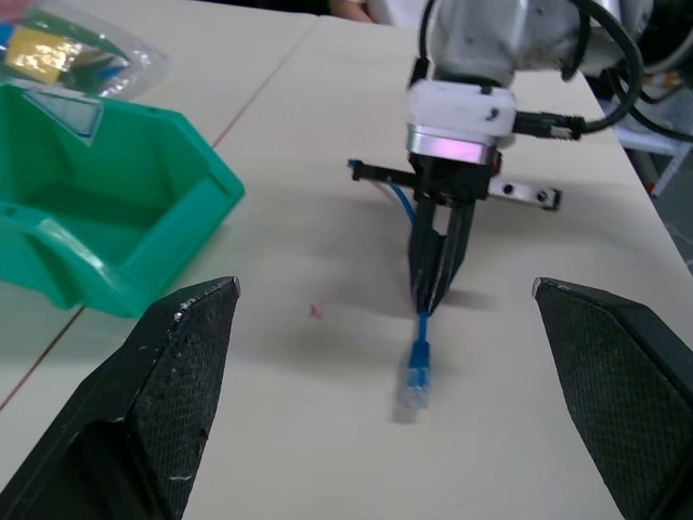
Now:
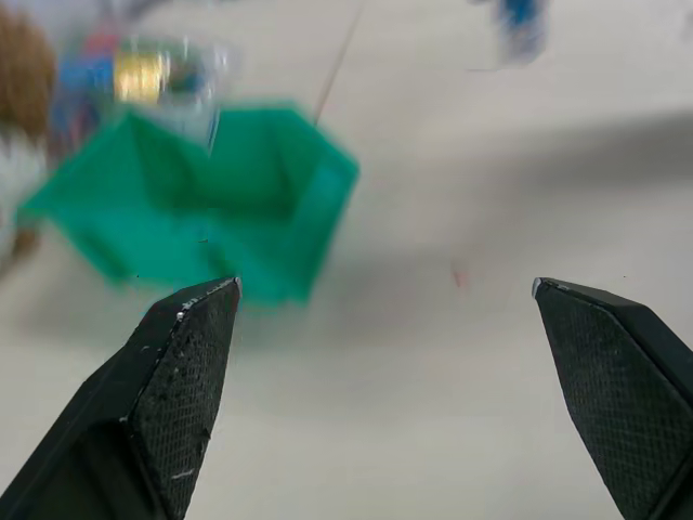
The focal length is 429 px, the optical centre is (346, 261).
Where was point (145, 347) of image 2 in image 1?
on the gripper
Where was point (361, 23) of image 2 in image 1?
[295, 53]
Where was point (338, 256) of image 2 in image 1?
[205, 270]
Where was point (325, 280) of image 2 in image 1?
hidden
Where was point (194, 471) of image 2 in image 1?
on the gripper
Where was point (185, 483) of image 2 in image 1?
on the gripper
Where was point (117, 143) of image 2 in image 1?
out of view
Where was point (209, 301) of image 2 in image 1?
on the gripper
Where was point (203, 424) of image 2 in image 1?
on the gripper
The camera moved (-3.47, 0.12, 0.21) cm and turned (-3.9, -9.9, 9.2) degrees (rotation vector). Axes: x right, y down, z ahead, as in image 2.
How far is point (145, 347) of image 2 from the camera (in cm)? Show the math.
In image 1: it moves with the camera, so can't triangulate
Estimated depth ≈ 6.4 cm
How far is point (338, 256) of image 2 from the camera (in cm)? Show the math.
In image 1: (205, 270)
Lens distortion: small
Corrected for the turn = (205, 270) rotated by (3.9, 9.9, -9.2) degrees = (284, 257)
Shift in x = 284 − 338 = -54 px
Pixels from centre = 284 − 346 = -62 px
Depth = (focal length × move right − pixels from centre × move ahead) ÷ shift = (429 × (-3.47) − (-62) × 0.21) ÷ (-54) = (-1488.63 − (-13.02)) ÷ (-54) = -1475.61 ÷ (-54) = 27.3 cm
